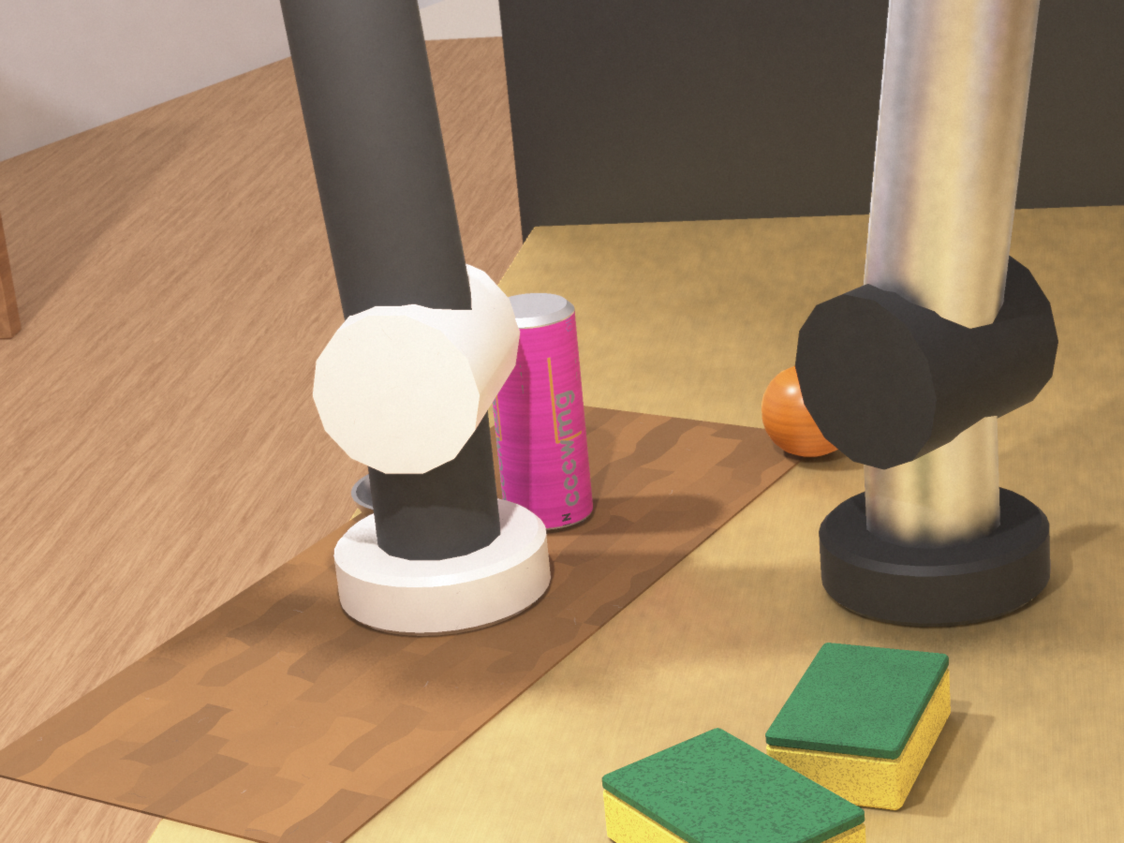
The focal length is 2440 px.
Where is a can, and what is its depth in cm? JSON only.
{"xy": [544, 417], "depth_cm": 140.5}
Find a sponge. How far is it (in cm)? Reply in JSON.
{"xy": [864, 721], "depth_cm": 112.3}
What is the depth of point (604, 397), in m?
1.644
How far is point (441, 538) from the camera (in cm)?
132.3
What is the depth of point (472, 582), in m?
1.308
